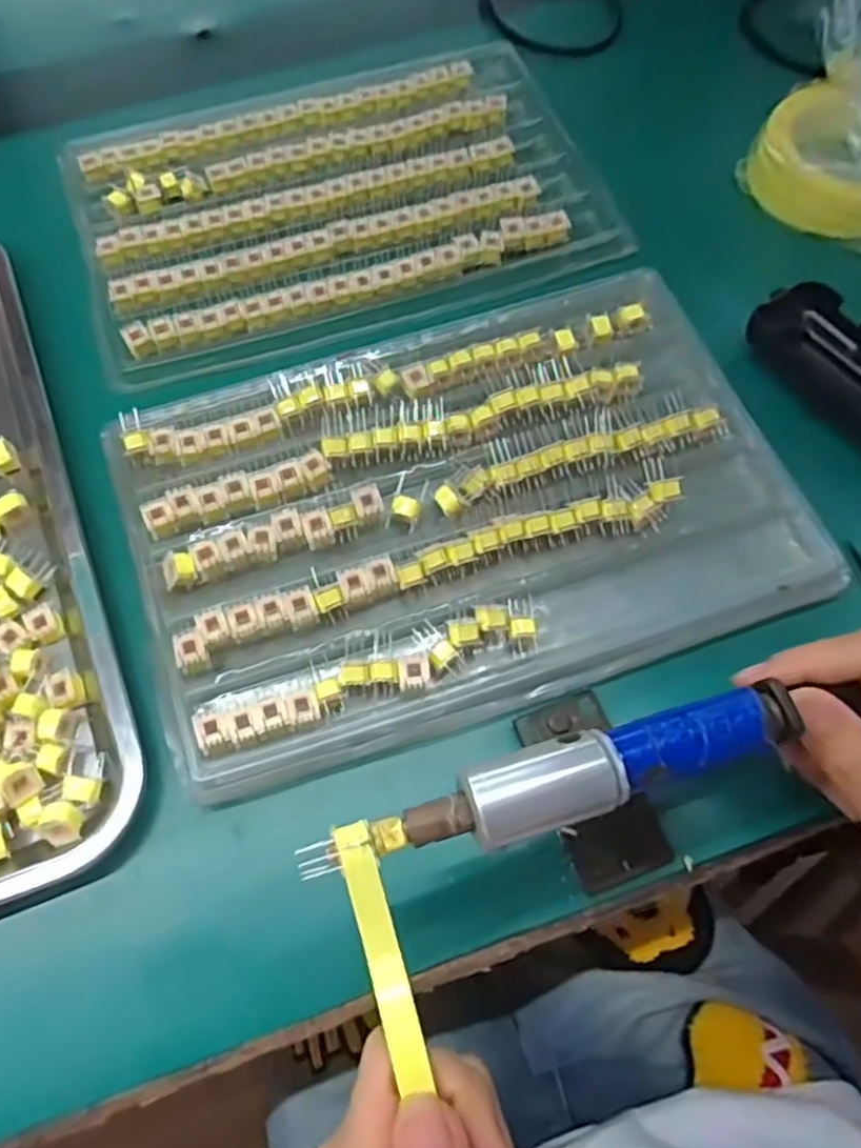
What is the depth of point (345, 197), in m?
0.463
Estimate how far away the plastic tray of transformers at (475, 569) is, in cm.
38.1
